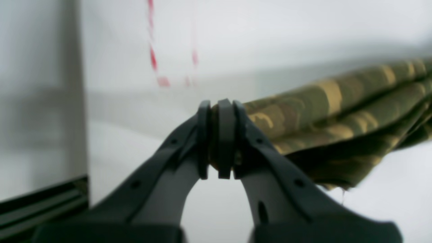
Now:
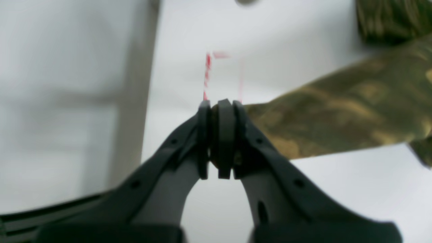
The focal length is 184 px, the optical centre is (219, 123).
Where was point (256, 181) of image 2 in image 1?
on the gripper
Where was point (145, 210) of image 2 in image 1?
on the gripper
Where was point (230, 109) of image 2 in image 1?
on the gripper
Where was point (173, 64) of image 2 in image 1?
[114, 20]
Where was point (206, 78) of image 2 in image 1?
[155, 34]
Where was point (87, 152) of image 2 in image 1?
[28, 138]
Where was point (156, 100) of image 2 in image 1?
[98, 67]
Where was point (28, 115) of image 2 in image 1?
out of view
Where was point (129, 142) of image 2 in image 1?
[84, 123]
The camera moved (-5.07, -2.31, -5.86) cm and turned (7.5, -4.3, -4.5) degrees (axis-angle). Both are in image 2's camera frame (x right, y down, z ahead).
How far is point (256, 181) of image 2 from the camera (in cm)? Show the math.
Match in image 1: it moves with the camera, so can't triangulate
Estimated depth ≈ 8.4 cm
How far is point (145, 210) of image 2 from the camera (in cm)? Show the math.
Match in image 1: it moves with the camera, so can't triangulate
Estimated depth ≈ 5.6 cm
